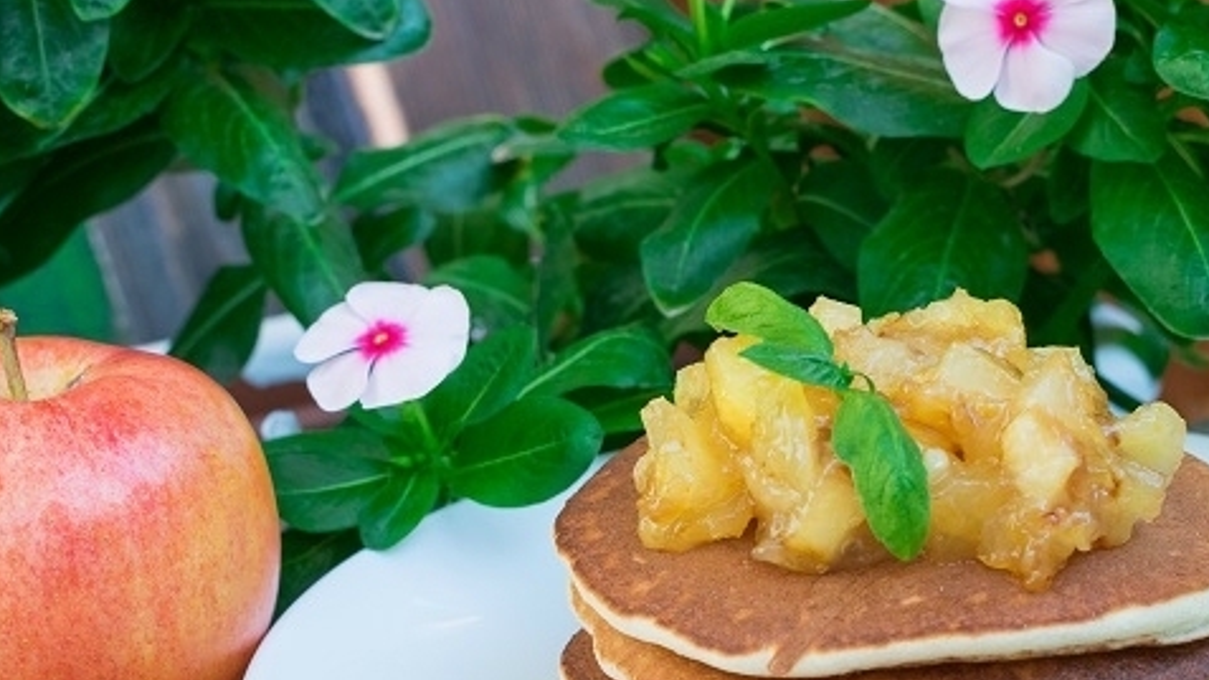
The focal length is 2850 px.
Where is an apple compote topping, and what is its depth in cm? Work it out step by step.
Pixel: (954, 409)
Opposite edges: (639, 460), (1182, 440)
Apparent span = sqrt((1182 - 639)^2 + (460 - 440)^2) = 543 px
True span ≈ 9.7 cm
Distance from the camera = focal length * true span / apparent span = 2850 * 9.7 / 543 = 50.9 cm
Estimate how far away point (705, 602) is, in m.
0.498
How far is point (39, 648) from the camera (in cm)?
54.3
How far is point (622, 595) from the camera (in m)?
0.507
